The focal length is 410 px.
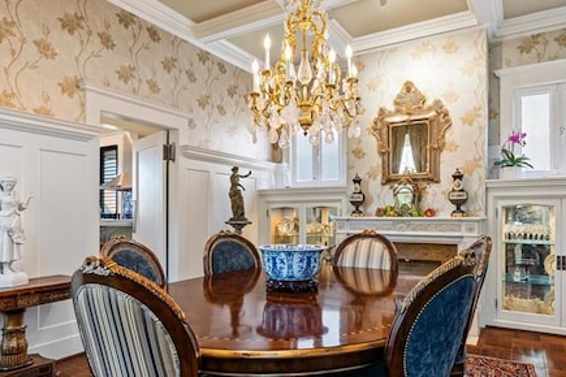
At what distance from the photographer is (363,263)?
3041mm

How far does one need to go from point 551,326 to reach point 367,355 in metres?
3.40

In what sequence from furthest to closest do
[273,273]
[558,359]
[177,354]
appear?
[558,359] → [273,273] → [177,354]

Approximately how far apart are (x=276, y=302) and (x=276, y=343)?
1.99ft

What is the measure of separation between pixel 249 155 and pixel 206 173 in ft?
2.75

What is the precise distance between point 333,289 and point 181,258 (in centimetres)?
239

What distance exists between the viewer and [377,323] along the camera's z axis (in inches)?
62.5

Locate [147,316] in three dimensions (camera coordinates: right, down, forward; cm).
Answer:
(-39, 37, 119)

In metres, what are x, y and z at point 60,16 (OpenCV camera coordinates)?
(-1.72, -1.33, 3.27)

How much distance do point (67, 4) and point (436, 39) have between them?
3475 millimetres

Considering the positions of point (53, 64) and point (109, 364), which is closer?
point (109, 364)

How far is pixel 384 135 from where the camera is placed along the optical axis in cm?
466

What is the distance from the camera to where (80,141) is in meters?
3.38

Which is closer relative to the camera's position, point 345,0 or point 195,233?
point 345,0

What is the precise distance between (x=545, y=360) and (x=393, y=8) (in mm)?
3345

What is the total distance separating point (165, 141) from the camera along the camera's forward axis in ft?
14.1

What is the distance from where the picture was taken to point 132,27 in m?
3.82

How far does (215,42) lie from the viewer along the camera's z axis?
453 cm

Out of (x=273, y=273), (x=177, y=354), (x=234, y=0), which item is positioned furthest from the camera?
(x=234, y=0)

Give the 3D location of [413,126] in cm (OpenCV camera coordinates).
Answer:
(141, -66, 450)

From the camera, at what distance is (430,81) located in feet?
14.6

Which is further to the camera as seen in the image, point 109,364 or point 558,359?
point 558,359

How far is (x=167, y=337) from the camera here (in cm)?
120
